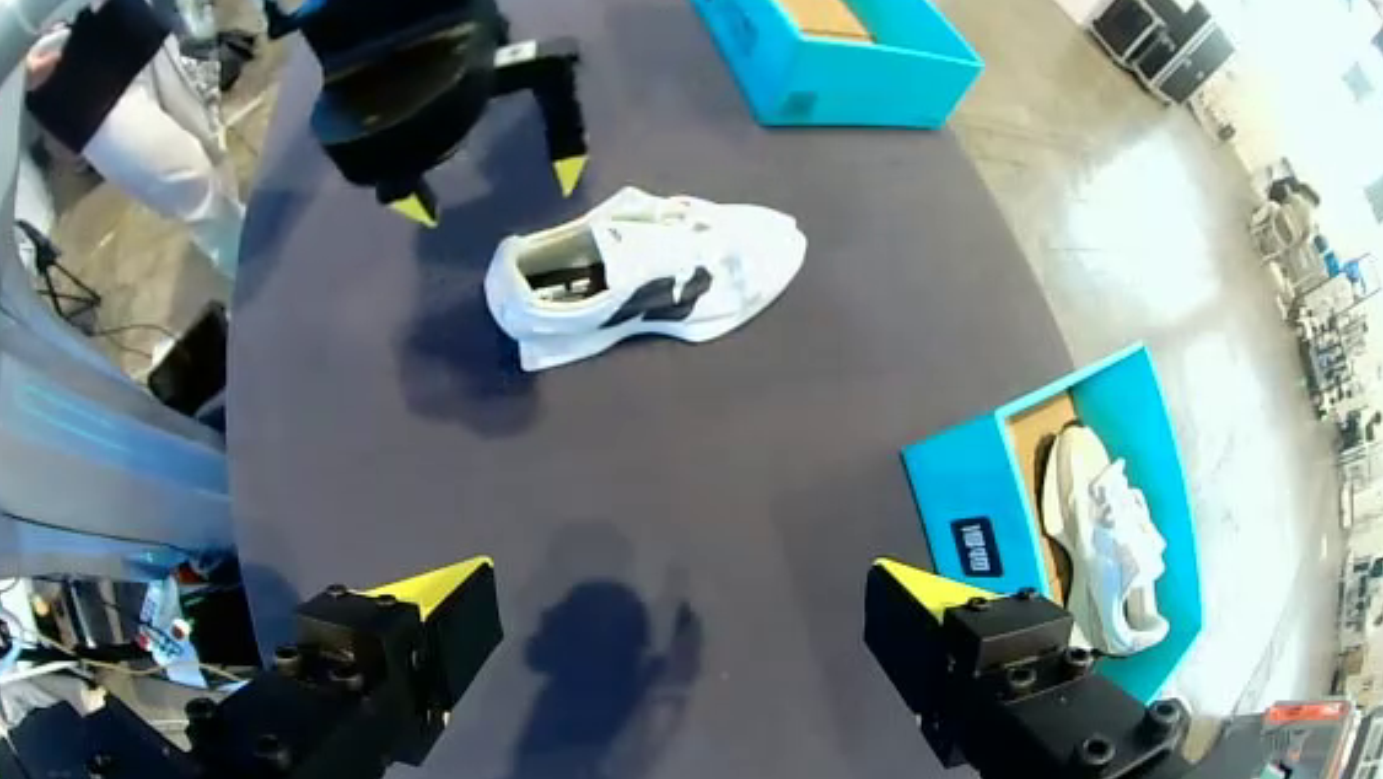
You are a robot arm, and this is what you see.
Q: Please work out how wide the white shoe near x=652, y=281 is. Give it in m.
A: 0.130 metres
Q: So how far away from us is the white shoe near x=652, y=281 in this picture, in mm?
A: 383 millimetres
